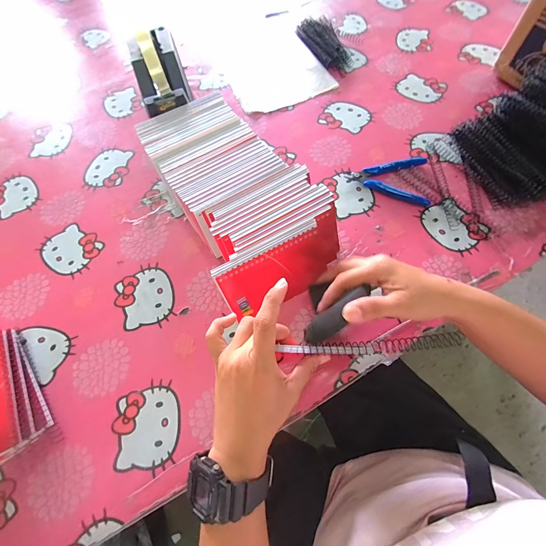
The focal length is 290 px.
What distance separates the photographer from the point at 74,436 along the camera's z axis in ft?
1.034

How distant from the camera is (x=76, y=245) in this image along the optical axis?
0.417 meters

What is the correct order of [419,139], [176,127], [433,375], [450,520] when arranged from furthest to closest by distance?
[433,375] → [419,139] → [176,127] → [450,520]

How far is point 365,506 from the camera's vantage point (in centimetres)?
30.2

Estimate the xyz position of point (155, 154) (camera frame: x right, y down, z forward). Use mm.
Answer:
(-154, -155, 377)

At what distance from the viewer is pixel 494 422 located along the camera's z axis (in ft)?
3.500

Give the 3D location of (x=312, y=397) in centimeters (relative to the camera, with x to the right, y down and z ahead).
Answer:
(4.5, 13.9, 32.3)

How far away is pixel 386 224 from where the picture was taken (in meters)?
0.409

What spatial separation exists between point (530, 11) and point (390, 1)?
31.8cm

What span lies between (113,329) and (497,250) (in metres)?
0.505

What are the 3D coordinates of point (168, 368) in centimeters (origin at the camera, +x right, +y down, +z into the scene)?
(-12.3, 11.3, 34.3)

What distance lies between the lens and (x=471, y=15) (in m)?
0.612

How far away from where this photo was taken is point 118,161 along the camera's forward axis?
1.574ft

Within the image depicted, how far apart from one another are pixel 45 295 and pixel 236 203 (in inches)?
11.32

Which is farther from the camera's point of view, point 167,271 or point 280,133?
point 280,133

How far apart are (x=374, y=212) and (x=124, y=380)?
39.3 centimetres

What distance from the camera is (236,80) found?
0.556m

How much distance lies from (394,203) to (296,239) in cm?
18.7

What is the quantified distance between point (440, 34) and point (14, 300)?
0.885 meters

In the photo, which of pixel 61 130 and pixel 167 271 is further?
pixel 61 130

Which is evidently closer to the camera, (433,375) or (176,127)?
(176,127)

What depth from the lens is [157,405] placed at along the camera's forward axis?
328mm

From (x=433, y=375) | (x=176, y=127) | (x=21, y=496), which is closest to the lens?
(x=21, y=496)
